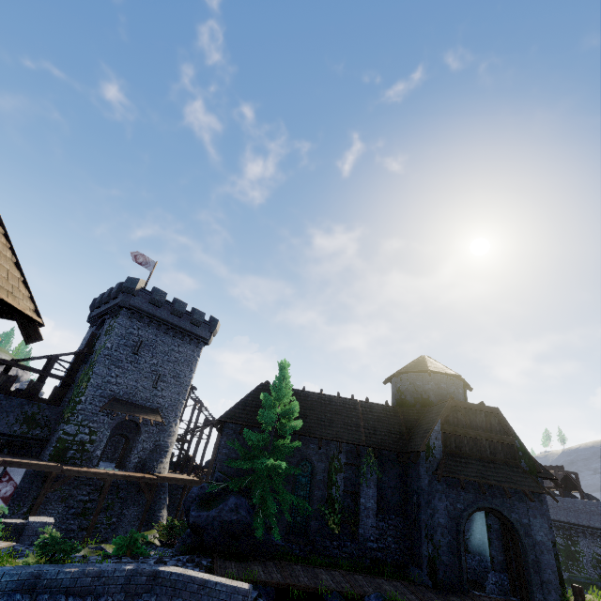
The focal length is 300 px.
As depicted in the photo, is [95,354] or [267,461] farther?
[95,354]

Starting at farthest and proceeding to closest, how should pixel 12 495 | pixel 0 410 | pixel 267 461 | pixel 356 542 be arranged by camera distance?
pixel 0 410, pixel 12 495, pixel 356 542, pixel 267 461

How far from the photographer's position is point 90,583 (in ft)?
27.5

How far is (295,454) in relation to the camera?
19031 mm

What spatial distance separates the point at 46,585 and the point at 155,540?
16062 mm

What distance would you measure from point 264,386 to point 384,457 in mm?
9370

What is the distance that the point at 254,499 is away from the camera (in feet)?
44.6

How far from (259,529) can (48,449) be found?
21944 mm

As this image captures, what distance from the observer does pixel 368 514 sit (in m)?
17.7

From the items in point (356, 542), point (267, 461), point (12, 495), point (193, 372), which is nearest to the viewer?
point (267, 461)

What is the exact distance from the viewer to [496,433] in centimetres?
1789

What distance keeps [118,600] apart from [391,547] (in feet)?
47.1

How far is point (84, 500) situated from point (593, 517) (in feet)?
171

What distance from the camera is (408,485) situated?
18.7m

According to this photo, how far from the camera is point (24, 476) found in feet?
73.4

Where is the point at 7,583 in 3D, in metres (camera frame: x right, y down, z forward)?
(-7.25, 7.02, 7.45)

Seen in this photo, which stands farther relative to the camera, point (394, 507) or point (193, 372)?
point (193, 372)

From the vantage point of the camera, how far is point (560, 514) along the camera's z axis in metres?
37.7

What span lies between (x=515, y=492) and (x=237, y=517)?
48.8 ft

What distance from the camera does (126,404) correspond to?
28469mm

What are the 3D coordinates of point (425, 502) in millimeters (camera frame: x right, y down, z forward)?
(6672, 10770, 15992)

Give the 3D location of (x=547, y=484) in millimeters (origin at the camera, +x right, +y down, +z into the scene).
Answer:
(33272, 24686, 40406)

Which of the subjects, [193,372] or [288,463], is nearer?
[288,463]
